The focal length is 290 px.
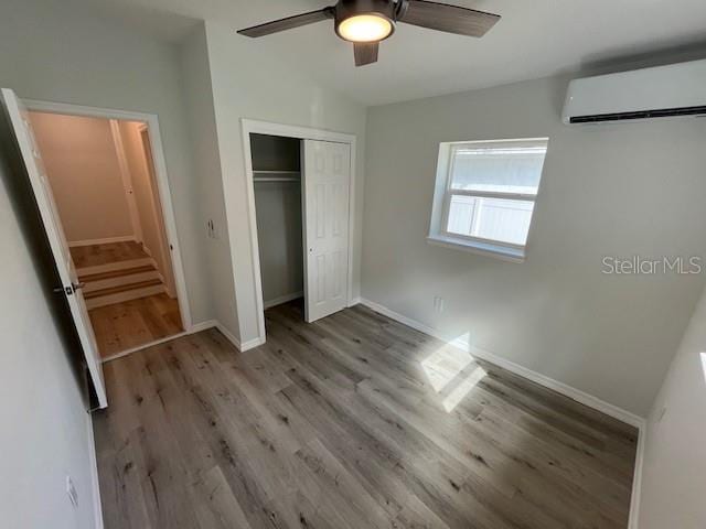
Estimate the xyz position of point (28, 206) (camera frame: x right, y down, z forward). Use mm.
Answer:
(-2283, -407, 2029)

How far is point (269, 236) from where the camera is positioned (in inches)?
137

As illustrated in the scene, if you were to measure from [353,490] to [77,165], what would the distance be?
614 centimetres

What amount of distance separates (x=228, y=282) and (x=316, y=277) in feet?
3.04

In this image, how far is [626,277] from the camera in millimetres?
1913

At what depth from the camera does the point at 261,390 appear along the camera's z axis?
7.52 feet

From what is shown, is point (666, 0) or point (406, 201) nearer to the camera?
point (666, 0)

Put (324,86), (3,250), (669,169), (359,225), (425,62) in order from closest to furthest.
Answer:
1. (3,250)
2. (669,169)
3. (425,62)
4. (324,86)
5. (359,225)

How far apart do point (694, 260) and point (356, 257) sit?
2757 millimetres

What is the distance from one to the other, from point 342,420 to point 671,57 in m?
2.93

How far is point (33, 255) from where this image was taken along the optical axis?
71.5 inches

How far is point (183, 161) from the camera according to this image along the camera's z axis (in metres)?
2.62

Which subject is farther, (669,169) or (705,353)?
(669,169)

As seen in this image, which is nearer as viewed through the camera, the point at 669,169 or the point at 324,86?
the point at 669,169

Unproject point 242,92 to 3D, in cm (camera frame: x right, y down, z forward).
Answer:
(-86, -134, 223)

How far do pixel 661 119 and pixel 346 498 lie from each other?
8.94 ft

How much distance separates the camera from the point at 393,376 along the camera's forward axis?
2490 millimetres

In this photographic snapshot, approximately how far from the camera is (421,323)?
3180mm

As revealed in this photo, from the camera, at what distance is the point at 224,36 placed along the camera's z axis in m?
2.06

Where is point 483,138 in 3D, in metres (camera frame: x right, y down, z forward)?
(1.07, -1.03, 2.36)

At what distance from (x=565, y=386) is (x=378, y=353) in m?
1.53

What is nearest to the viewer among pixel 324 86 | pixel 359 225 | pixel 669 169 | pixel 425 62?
pixel 669 169

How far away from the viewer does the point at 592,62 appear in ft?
5.78
